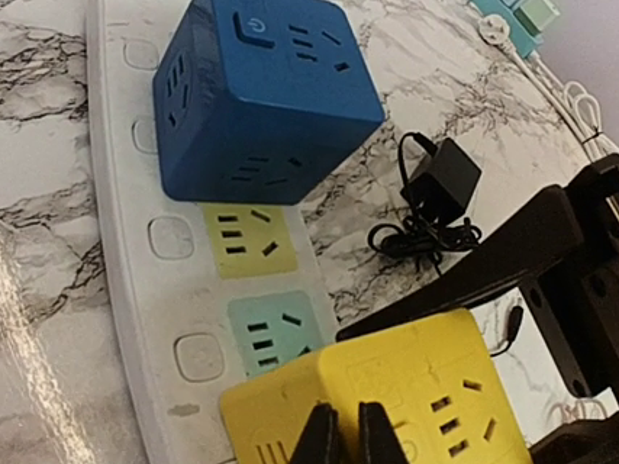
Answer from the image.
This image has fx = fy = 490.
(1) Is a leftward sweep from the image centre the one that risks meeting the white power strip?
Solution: Yes.
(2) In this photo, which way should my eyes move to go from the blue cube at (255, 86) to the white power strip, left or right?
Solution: Left.
